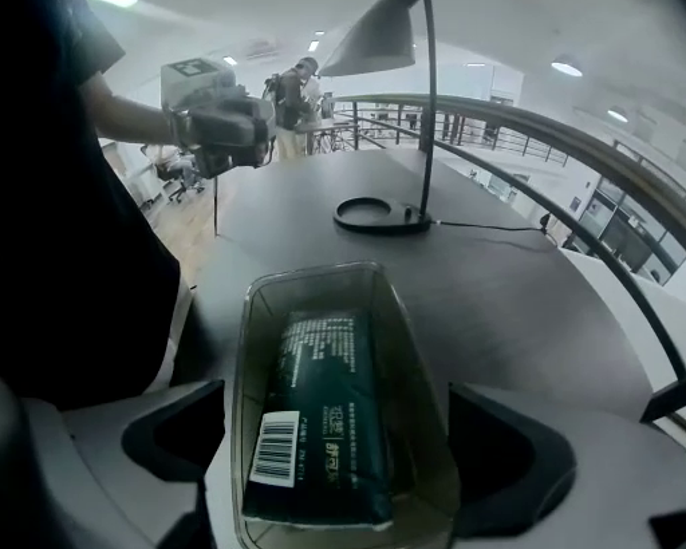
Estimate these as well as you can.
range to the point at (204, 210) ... 2434 mm.
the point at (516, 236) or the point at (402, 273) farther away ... The point at (516, 236).
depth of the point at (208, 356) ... 230 mm.
